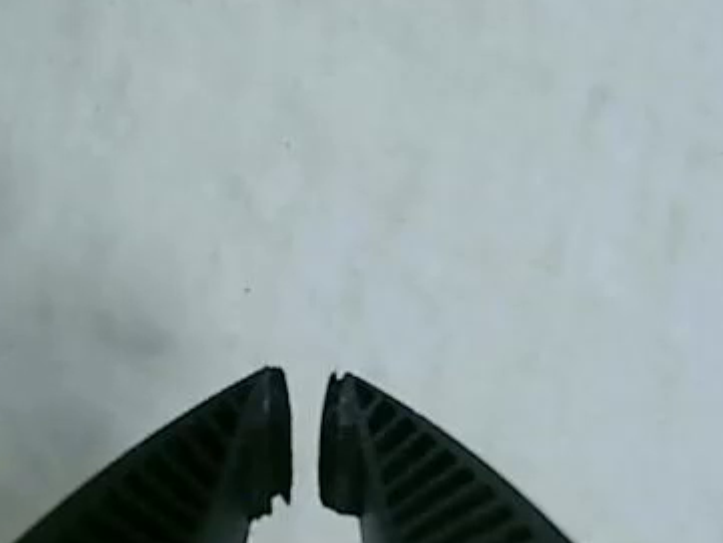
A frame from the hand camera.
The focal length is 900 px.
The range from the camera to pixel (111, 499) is 105 mm.
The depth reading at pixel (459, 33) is 232 mm.
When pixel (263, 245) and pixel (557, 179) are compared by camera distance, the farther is pixel (557, 179).
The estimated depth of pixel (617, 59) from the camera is 250 mm.
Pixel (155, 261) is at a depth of 194 mm.
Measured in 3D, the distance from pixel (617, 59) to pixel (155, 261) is 139 mm.
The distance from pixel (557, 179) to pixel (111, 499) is 163 mm.
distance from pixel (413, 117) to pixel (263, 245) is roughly 51 mm
